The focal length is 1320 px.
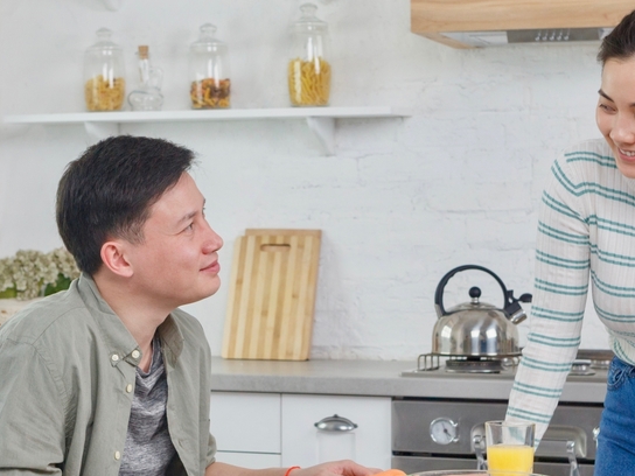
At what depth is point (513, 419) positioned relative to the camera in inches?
86.8

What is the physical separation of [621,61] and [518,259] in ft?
5.91

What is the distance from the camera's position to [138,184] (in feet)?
6.74

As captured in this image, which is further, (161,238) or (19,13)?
(19,13)

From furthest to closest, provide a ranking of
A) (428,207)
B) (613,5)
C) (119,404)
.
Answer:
(428,207), (613,5), (119,404)

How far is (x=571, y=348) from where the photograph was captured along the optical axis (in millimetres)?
2200

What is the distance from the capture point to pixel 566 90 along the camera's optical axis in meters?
3.81

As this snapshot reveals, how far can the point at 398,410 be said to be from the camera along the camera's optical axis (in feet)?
10.8

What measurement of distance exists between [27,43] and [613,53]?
107 inches

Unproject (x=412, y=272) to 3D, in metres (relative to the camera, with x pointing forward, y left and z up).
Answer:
(3.96, -0.29, -0.10)

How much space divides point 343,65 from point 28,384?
2336 millimetres

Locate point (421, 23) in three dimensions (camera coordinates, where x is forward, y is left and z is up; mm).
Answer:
(3469, -274, 561)

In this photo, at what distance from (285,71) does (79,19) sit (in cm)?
75

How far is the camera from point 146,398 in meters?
2.08

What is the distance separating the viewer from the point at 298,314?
3976 mm

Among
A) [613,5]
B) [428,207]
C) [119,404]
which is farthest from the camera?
[428,207]

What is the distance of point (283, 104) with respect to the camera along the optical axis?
161 inches

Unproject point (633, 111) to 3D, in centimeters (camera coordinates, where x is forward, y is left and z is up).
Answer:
(206, -49, 20)

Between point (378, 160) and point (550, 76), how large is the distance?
1.86 ft

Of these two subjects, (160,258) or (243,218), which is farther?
(243,218)

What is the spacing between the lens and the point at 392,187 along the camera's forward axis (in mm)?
3988

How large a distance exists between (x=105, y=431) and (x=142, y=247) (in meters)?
0.29

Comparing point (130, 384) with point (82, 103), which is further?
point (82, 103)
